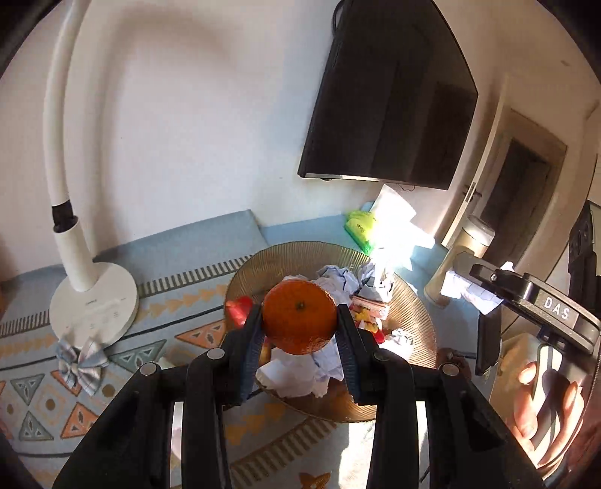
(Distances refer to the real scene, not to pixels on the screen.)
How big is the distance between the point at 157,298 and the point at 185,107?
0.903 ft

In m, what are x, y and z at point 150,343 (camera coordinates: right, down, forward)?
(-0.178, 0.112, 0.221)

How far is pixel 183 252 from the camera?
0.356 metres

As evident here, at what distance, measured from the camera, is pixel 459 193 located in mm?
1389

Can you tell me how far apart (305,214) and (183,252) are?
30.9cm

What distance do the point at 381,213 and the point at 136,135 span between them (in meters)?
0.533

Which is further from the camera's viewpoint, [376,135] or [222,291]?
[376,135]

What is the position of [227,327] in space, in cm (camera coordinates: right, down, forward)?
(-6.8, 7.3, 20.7)

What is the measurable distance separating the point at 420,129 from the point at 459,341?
1.670ft

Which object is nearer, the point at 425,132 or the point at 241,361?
the point at 241,361

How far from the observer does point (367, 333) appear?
0.092 m

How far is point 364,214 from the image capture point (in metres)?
0.551

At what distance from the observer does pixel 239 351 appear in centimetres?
7.8

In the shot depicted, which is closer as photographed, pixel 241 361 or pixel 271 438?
pixel 241 361

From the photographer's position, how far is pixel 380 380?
6.9cm

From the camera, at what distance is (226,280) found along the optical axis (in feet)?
1.134

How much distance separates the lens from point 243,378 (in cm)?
7.0
